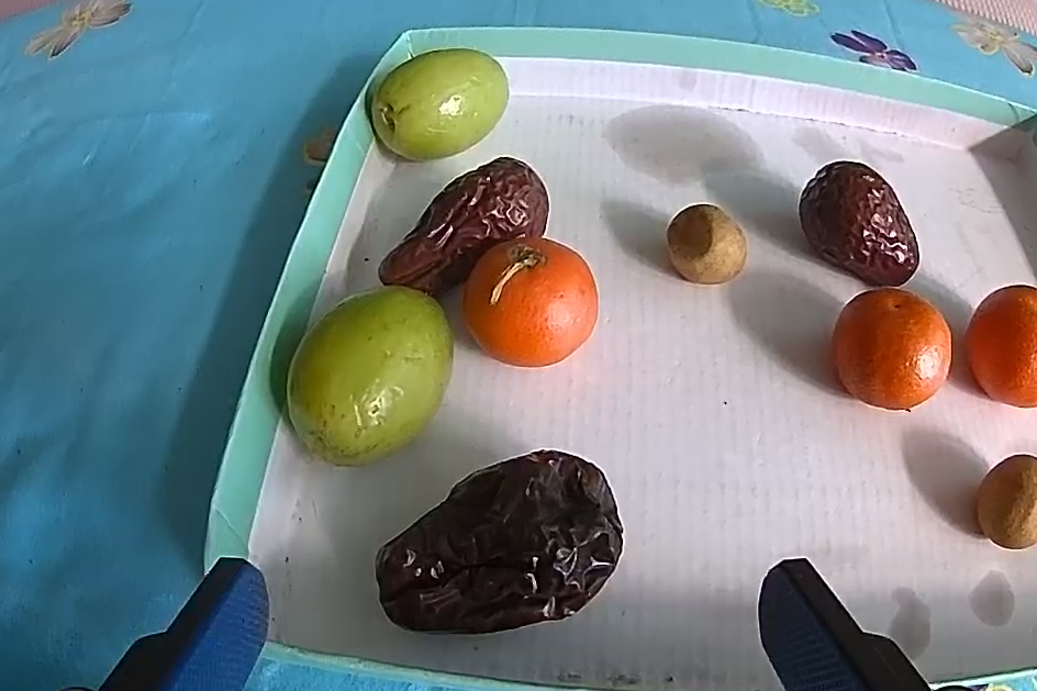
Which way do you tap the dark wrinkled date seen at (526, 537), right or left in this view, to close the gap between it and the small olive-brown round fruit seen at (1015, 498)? right
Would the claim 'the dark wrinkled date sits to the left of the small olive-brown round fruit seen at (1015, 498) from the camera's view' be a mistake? no
